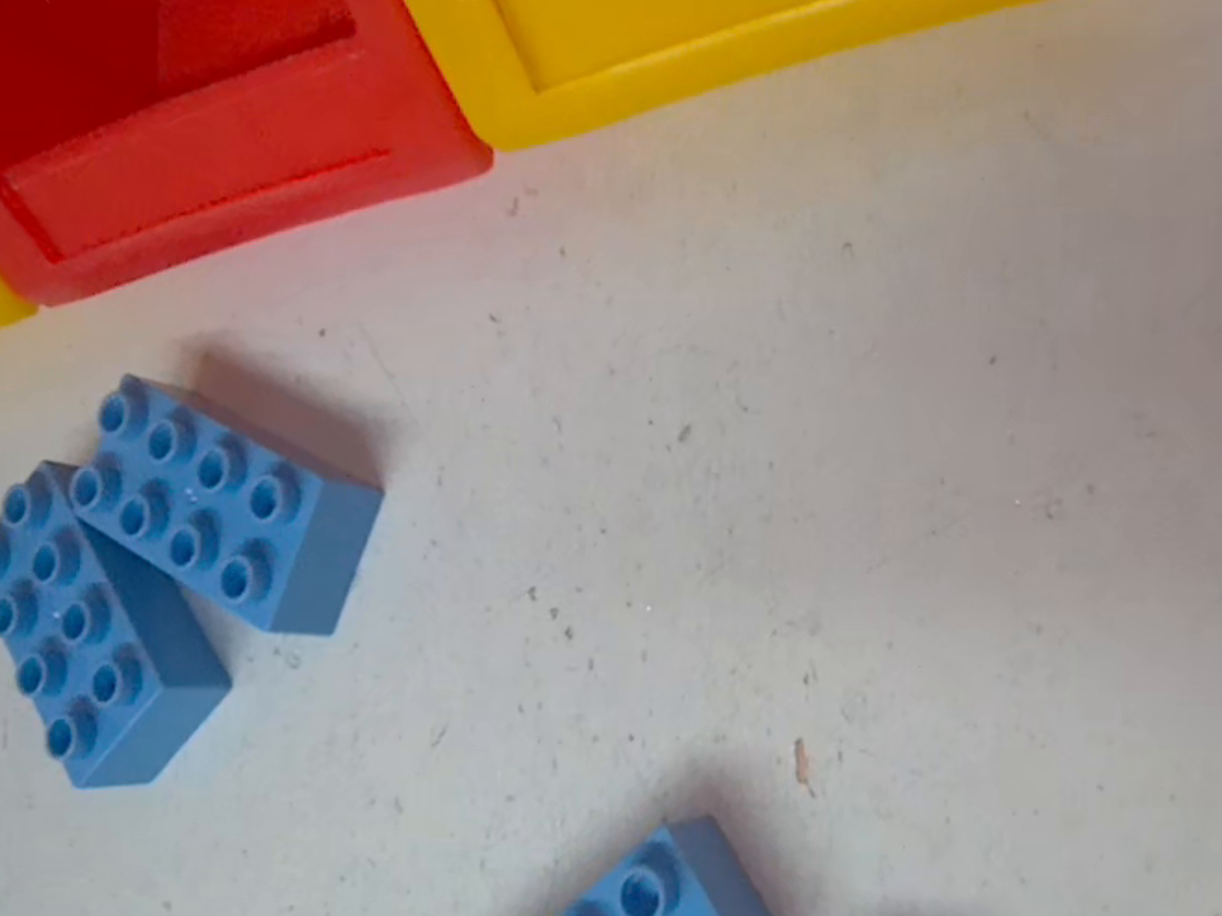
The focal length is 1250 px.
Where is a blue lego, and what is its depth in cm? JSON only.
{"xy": [123, 677], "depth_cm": 25.8}
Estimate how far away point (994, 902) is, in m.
0.209
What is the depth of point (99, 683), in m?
0.262
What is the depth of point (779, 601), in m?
0.231
